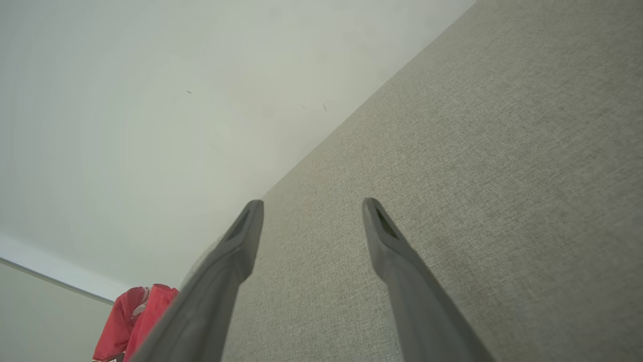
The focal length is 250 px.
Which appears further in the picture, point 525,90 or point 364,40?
point 364,40

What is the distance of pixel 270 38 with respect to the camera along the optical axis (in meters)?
0.50

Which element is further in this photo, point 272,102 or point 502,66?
point 272,102

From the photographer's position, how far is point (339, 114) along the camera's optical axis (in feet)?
1.95

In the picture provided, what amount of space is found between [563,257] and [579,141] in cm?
6.7

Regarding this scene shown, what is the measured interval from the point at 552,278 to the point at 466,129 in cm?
12.0

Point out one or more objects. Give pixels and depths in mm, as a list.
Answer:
- garment (136,322): 469 mm

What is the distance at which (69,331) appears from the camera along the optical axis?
884 millimetres

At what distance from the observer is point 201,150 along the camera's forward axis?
0.66 m

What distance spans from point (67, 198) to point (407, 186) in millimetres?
1084

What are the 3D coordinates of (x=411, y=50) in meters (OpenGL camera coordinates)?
(0.183, 0.312, -0.503)

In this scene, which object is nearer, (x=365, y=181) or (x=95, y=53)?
(x=365, y=181)

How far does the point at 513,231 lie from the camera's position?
0.13 metres

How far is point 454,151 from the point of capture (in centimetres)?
18.6

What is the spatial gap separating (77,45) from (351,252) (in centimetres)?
75.1

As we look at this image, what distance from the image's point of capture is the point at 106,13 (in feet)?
1.55

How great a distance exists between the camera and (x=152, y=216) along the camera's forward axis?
818mm

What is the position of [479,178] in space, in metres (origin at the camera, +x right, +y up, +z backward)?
(0.102, 0.014, -0.159)
